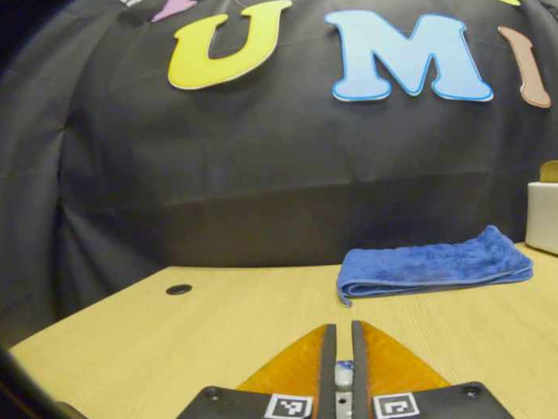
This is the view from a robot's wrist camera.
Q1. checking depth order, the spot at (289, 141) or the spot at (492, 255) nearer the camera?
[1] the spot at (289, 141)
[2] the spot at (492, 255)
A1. 2

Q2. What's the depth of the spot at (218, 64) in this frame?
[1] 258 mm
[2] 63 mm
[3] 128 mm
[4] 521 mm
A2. 4

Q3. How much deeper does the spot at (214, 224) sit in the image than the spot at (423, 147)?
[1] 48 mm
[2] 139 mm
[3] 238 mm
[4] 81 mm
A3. 2

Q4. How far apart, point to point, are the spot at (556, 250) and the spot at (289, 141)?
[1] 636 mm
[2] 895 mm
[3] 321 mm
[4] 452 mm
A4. 1

